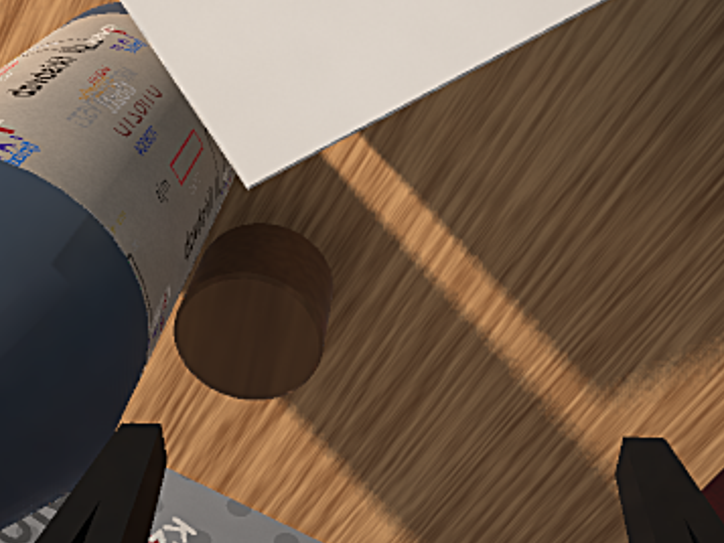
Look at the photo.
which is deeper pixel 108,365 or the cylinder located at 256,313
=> Of the pair pixel 108,365 and the cylinder located at 256,313, the one farther out is the cylinder located at 256,313.
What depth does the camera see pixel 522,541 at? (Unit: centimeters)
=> In this image, the depth of pixel 522,541 is roughly 34.0cm.
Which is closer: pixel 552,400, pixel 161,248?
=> Looking at pixel 552,400 and pixel 161,248, the camera sits closer to pixel 161,248.
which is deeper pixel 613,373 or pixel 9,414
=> Looking at pixel 613,373 and pixel 9,414, the one further back is pixel 613,373.
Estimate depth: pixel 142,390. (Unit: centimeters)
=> The depth of pixel 142,390 is 31.8cm.
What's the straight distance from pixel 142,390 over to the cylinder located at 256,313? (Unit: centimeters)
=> The cylinder located at 256,313 lies at a distance from pixel 142,390 of about 7.9cm.
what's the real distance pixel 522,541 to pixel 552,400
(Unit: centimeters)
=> The actual distance between pixel 522,541 and pixel 552,400 is close to 6.3cm.
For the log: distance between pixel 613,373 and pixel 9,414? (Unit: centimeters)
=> The segment joining pixel 613,373 and pixel 9,414 has a length of 21.5cm.
